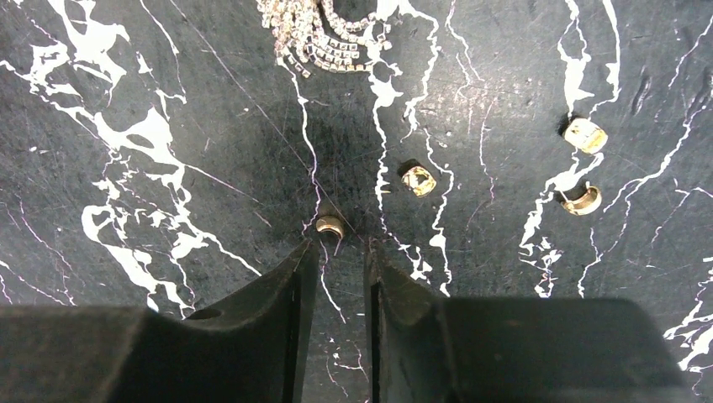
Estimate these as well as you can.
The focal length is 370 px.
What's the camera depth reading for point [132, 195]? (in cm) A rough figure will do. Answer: 15 cm
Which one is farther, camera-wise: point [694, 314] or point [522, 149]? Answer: point [694, 314]
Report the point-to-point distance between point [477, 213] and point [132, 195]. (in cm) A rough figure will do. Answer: 14 cm
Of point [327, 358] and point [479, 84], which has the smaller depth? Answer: point [479, 84]
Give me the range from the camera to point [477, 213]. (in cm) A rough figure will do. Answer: 15 cm
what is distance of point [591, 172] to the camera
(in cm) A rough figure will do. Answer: 14 cm
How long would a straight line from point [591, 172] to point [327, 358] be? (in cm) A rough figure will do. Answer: 16 cm
